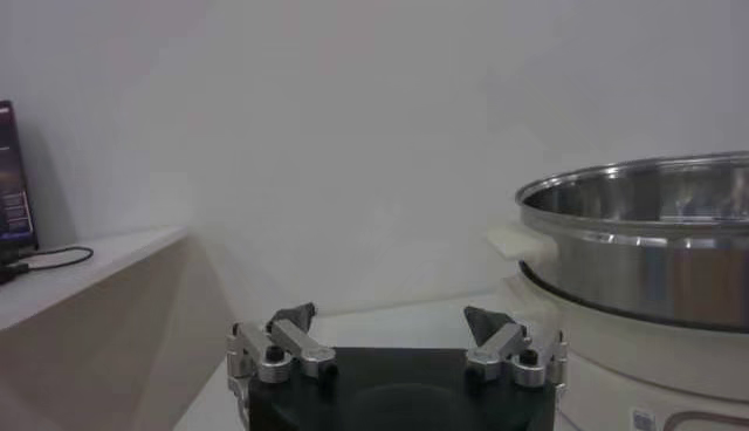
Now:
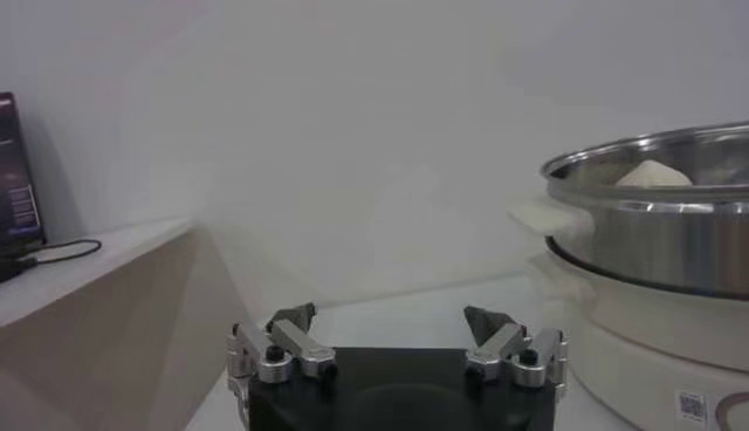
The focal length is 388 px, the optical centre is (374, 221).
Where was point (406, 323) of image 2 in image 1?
[389, 336]
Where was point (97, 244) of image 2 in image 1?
[89, 251]
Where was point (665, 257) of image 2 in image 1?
[621, 285]
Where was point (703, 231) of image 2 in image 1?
[658, 263]
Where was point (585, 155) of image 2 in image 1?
[558, 181]
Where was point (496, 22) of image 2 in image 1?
[483, 50]
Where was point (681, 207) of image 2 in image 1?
[638, 240]
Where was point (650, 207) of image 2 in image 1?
[610, 239]
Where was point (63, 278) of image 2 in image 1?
[56, 286]
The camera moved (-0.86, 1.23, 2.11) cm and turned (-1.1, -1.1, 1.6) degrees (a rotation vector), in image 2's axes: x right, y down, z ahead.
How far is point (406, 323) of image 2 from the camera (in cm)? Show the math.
Same point in image 1: (389, 336)
Lens distortion: small
Without the rotation = (389, 336) rotated by (1.1, 1.1, -1.6) degrees = (399, 327)
Shift in x = 399 - 406 = -7 px, too small to triangulate
Estimated depth: about 56.9 cm
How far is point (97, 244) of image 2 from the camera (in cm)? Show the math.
Same point in image 1: (89, 251)
Lens distortion: small
Without the rotation = (89, 251) rotated by (1.1, 1.1, -1.6) degrees = (102, 251)
Shift in y = 251 - 244 = 7 px, too small to triangulate
Estimated depth: about 58.2 cm
